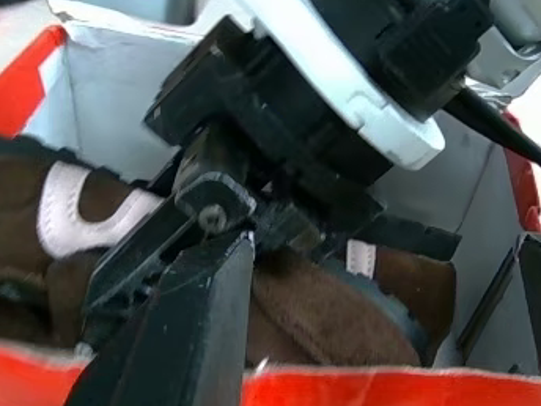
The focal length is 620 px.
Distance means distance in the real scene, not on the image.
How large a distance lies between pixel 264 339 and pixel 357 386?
0.107 feet

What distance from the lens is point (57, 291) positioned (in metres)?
0.179

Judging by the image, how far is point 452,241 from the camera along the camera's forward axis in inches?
7.65

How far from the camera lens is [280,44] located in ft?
0.466

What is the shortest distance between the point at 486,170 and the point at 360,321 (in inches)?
4.20

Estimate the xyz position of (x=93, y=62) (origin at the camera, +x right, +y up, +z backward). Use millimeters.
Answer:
(-70, 56, -259)

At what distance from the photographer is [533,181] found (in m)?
0.210

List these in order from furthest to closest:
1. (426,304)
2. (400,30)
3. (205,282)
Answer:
(426,304) > (400,30) > (205,282)

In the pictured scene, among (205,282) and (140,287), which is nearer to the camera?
(205,282)

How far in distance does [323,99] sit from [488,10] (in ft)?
0.140

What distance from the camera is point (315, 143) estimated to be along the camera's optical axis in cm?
15.4

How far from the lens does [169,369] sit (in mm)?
67

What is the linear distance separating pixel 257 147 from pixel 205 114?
15 millimetres

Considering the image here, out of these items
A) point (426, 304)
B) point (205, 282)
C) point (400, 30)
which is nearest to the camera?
point (205, 282)

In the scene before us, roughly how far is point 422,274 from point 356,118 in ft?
0.269

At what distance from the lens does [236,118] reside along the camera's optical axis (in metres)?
0.155

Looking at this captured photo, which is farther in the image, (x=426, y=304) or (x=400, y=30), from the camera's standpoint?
(x=426, y=304)

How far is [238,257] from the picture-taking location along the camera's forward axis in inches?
3.66

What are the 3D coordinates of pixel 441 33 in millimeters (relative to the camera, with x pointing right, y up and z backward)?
(38, 38, -138)

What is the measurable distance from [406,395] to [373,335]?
2.2 centimetres

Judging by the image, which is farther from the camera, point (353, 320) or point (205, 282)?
point (353, 320)

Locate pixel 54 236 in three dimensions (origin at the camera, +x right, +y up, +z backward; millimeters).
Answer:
(-61, -10, -185)

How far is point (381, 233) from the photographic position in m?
0.187
